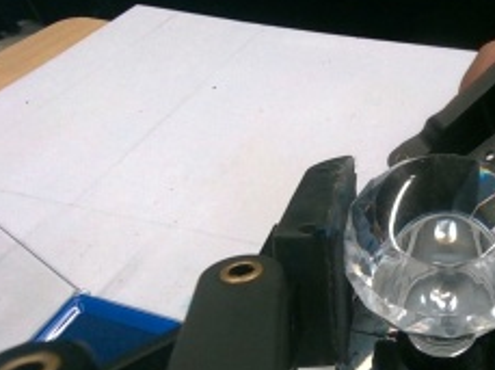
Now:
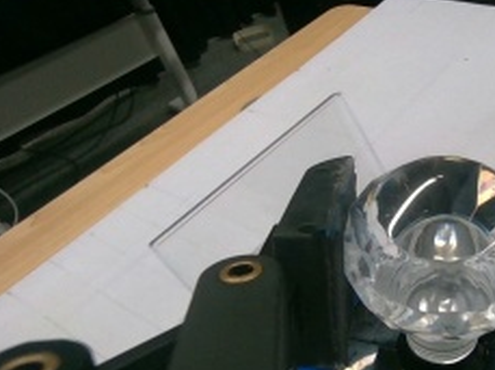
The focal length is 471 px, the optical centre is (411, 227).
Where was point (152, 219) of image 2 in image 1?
out of view
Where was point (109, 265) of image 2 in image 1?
out of view
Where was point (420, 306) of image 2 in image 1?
moved
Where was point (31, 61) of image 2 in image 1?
out of view
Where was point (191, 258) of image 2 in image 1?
out of view
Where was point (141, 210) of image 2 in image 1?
out of view
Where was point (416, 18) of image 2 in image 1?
[161, 36]
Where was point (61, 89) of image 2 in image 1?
out of view
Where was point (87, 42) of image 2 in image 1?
out of view
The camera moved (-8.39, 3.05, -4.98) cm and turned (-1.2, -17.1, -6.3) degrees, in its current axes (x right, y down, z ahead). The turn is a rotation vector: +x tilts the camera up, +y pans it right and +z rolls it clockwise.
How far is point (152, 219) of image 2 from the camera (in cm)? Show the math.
In image 1: out of view, so can't triangulate
Depth ≈ 36.1 cm
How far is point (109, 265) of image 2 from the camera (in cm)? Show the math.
In image 1: out of view, so can't triangulate
Depth ≈ 33.2 cm
